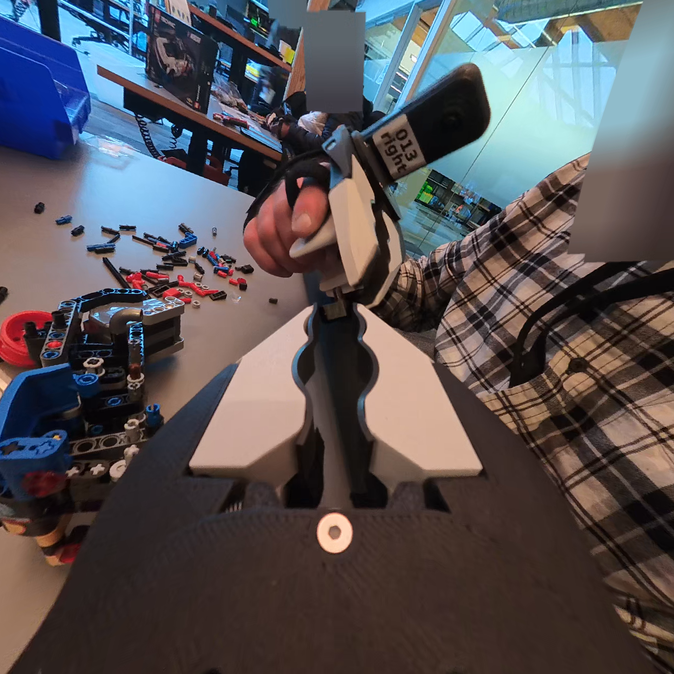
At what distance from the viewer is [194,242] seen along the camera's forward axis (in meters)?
0.365

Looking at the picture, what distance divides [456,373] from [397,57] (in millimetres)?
5377

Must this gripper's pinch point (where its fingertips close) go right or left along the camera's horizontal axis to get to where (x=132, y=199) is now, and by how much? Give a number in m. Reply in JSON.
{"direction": "left", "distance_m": 0.278}

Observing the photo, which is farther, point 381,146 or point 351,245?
point 381,146

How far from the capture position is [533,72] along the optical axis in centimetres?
261.5

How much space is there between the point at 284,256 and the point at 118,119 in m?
3.512

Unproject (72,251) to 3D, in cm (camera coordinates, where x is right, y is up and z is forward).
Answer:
(-25.1, 8.2, 26.9)

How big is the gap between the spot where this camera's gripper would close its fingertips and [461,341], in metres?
0.216

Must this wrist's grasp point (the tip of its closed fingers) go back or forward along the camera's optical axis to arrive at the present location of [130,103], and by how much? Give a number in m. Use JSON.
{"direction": "forward", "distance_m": 1.134}

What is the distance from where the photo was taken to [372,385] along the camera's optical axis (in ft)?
0.279

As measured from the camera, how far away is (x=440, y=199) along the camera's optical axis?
160.30 inches

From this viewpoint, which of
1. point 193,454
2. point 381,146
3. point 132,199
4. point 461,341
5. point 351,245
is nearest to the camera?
point 193,454

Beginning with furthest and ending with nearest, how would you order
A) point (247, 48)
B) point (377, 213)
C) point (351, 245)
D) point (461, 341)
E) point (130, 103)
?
point (247, 48) → point (130, 103) → point (461, 341) → point (377, 213) → point (351, 245)

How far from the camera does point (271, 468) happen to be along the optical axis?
66mm

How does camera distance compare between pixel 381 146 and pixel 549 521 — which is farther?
pixel 381 146

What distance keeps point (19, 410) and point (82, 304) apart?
102mm

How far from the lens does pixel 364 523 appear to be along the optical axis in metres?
0.051

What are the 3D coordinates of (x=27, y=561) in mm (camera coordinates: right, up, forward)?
(-135, -98, 123)

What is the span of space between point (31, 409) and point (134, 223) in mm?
314

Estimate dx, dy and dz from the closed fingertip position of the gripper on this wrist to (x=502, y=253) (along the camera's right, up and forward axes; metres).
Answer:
(0.193, 0.082, 0.178)

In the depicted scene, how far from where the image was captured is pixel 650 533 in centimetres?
16.1

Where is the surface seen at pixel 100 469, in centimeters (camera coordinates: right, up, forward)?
(-9.1, -5.1, 10.9)

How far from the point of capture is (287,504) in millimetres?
184

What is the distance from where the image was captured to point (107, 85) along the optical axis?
2795mm

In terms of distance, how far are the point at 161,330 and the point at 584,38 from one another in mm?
4116

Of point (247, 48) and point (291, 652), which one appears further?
point (247, 48)

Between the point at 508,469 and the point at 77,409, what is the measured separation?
0.550ft
